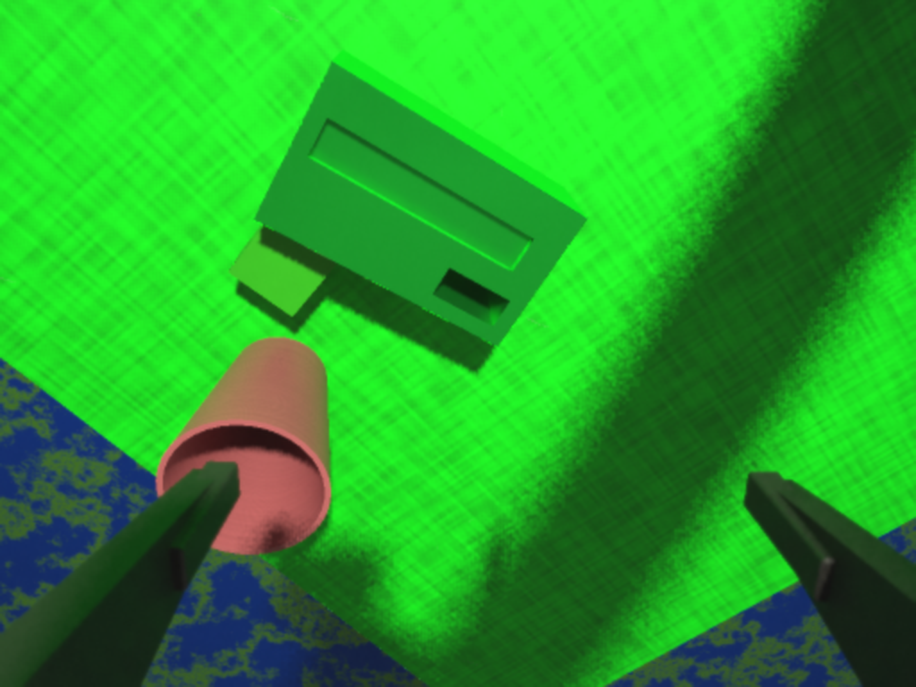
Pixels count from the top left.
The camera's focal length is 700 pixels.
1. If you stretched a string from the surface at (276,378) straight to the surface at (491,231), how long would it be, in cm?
13.8
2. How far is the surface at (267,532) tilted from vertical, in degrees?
7
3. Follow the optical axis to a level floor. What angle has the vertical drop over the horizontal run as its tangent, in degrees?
62
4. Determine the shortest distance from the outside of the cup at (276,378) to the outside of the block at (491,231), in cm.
7.3
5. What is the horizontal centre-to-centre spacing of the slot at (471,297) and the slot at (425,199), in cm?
5.7
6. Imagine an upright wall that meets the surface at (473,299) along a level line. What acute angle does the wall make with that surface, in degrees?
0
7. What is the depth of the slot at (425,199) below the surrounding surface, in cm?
0.5
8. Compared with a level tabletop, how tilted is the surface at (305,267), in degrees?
0
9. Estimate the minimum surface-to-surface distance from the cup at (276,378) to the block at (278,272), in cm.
2.8
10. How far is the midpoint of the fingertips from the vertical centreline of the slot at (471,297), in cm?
5.2
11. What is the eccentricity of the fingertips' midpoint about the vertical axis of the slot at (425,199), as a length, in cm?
1.0
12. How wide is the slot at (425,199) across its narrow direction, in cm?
2.0
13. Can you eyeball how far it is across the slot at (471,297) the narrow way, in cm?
1.7
